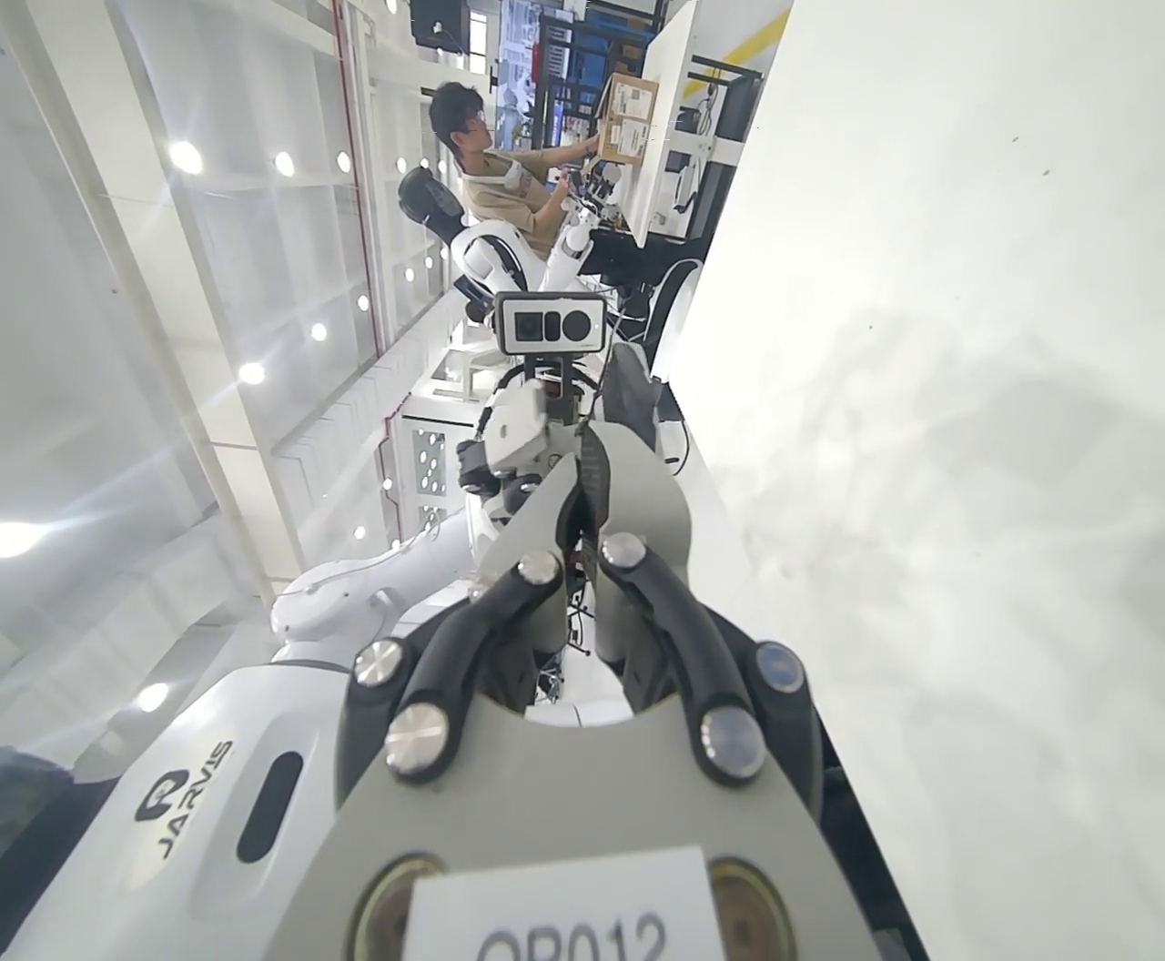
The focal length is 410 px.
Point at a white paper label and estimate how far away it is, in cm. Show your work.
Location: (644, 905)
Endpoints: (411, 904), (713, 904)
Size in the image = 713 − 411 = 302 px
Real size ≈ 3.4 cm
Depth = focal length × real size / size in the image = 410 × 3.4 / 302 = 4.6 cm
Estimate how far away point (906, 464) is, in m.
0.21
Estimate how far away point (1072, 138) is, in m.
0.16
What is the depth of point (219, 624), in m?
4.41
